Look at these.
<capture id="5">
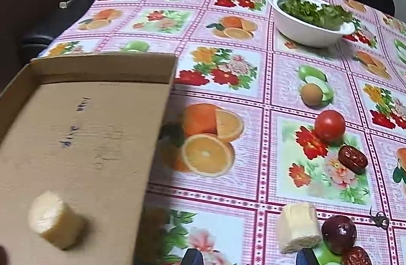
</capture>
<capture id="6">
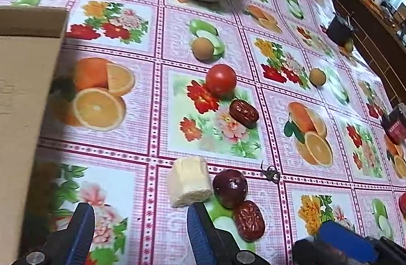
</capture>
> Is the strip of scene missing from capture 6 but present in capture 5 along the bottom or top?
Top
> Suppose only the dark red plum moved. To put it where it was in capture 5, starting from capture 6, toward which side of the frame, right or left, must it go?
Right
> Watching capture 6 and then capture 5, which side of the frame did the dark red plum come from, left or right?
Left
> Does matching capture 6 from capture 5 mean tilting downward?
Yes
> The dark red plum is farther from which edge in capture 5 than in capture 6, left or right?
Left
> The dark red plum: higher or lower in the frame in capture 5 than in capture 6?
Lower
